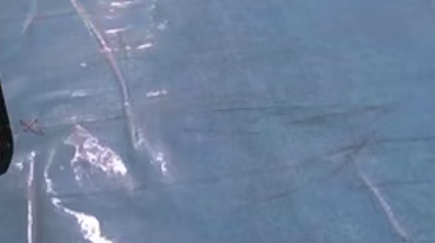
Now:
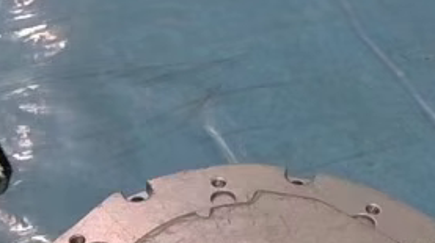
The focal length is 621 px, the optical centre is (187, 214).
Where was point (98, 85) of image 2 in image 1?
[250, 120]
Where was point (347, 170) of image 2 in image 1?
out of view
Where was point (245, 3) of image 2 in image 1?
[397, 47]
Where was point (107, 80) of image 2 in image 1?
[259, 116]
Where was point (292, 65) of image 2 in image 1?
out of view
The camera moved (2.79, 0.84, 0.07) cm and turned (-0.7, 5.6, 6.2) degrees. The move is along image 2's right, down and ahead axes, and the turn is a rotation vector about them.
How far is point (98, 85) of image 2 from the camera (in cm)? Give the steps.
In image 1: (250, 120)
Lens distortion: small
Without the rotation = (250, 120) rotated by (0.7, -5.6, -6.2) degrees = (178, 110)
Shift in x = 178 − 98 = 80 px
Pixels from centre = 178 − 187 = -9 px
Depth = (focal length × move right − pixels from centre × move ahead) / shift = (621 × 2.79 − (-9) × 0.07) / 80 = (1732.59 − (-0.63)) / 80 = 1733.22 / 80 = 21.7 cm
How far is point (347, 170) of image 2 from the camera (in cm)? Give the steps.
In image 1: out of view, so can't triangulate
Estimated depth ≈ 18.5 cm
